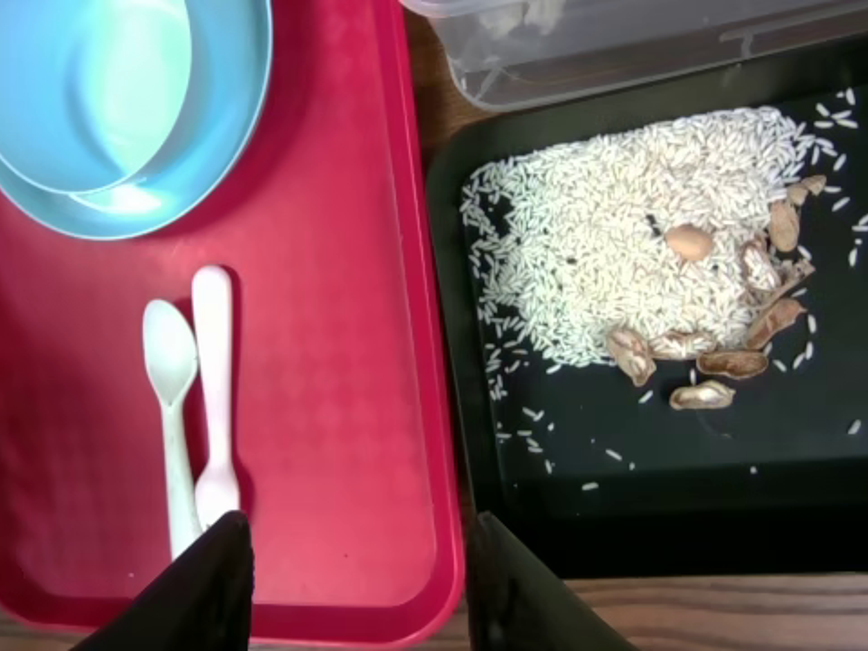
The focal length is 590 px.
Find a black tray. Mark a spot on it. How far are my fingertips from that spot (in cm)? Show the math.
Where the fingertips would meet: pixel (356, 539), depth ≈ 9.5 cm
Black tray: pixel (830, 509), depth ≈ 24.1 cm
Forward = object depth − fingertip depth = 24.1 − 9.5 = 14.6 cm
Right of the fingertips ≈ 19.6 cm
Down from the fingertips ≈ 4.2 cm
Distance = √(forward² + right² + down²) = √(14.6² + 19.6² + 4.2²) = 24.8 cm
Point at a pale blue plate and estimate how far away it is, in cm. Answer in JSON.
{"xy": [116, 214], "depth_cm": 31.2}
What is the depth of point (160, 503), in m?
0.331
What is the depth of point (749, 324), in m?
0.240
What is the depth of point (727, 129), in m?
0.235
